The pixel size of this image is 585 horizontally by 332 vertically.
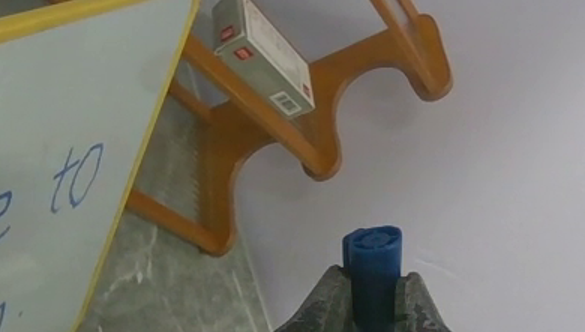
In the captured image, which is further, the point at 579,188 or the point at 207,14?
the point at 579,188

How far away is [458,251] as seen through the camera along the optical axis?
0.733 m

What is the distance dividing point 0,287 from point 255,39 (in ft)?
0.991

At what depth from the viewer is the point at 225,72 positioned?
0.556 m

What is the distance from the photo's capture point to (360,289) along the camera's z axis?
0.137 m

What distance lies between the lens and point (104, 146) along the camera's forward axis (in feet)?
1.165

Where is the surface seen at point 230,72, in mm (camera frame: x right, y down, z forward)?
(-48, -76, 561)

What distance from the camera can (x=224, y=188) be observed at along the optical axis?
2.425 ft

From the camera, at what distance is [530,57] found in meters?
0.712

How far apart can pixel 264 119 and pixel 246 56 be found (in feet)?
0.213

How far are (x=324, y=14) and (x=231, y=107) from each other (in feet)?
0.563

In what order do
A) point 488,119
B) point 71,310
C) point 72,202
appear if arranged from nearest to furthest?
1. point 72,202
2. point 71,310
3. point 488,119

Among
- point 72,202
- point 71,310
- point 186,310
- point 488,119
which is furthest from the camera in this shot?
point 488,119

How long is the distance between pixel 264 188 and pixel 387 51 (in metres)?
0.256

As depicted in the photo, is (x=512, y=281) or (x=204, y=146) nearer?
(x=512, y=281)

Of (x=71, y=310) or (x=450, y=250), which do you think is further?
(x=450, y=250)

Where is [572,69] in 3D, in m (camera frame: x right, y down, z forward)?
(0.312, -0.109, 0.690)

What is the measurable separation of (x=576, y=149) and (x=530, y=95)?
0.081 metres

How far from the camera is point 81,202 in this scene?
366 mm

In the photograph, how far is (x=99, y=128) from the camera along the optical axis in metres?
0.338

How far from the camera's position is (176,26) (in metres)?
0.367

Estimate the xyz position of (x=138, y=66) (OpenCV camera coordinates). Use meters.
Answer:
(-0.074, -0.049, 0.345)

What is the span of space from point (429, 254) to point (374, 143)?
151mm
